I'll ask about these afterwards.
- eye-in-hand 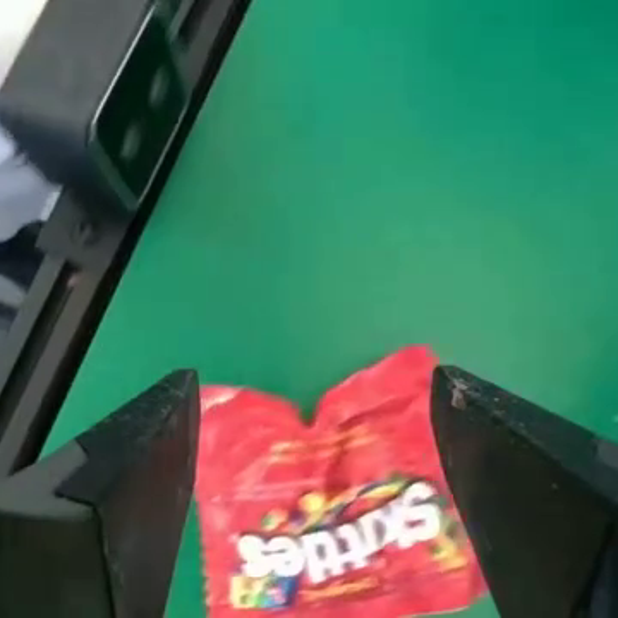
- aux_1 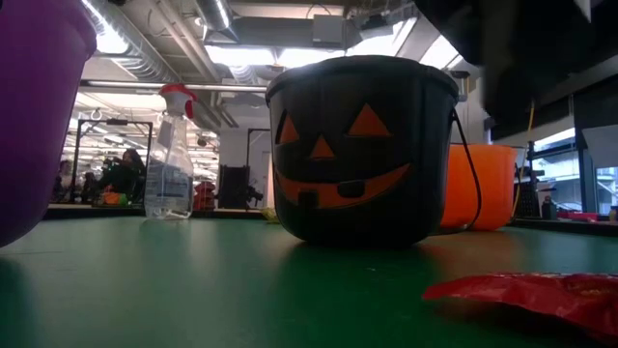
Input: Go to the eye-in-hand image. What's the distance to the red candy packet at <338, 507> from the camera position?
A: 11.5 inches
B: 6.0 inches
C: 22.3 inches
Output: B
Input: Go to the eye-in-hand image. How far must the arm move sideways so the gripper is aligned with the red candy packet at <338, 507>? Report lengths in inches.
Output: Right: 0.4 inches.
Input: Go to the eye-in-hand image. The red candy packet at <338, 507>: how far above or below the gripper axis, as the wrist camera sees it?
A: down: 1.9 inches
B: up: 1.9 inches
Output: A
